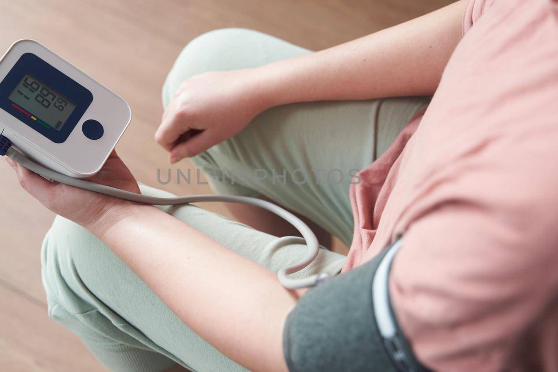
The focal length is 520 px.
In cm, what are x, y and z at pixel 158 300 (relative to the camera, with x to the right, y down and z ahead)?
(-13, 13, 57)

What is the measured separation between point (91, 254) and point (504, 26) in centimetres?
47

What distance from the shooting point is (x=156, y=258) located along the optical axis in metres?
0.53

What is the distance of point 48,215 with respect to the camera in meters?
1.02

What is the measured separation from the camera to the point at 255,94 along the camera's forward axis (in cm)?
66

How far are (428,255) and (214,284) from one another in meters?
0.23

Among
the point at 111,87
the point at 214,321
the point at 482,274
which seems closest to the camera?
the point at 482,274

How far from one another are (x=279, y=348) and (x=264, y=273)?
0.09m

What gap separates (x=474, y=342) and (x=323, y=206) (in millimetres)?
413

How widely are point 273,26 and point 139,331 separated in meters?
0.85

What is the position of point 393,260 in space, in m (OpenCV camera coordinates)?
(0.08, 0.05, 0.39)

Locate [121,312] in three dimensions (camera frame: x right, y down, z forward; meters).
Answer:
(-0.18, 0.15, 0.60)

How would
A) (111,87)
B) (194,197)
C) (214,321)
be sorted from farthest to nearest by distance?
(111,87) > (194,197) > (214,321)

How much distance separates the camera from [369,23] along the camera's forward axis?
4.18ft

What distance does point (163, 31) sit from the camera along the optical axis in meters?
1.21

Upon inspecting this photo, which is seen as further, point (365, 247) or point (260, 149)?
point (260, 149)

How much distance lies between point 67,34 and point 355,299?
105 centimetres

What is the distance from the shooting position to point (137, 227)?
22.0 inches

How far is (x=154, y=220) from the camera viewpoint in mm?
572

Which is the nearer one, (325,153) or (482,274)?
(482,274)

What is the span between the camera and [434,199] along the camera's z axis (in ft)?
1.19

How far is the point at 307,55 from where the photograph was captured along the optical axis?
68 cm

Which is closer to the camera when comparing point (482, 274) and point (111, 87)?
point (482, 274)
